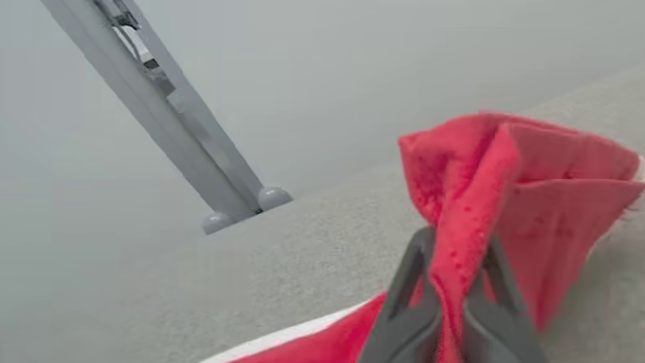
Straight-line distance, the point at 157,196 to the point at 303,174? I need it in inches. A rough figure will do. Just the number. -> 7
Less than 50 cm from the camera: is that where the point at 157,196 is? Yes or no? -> No
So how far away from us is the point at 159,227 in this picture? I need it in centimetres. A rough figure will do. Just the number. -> 69
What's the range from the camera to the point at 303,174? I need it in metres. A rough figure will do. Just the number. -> 0.64
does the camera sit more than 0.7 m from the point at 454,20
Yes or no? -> No
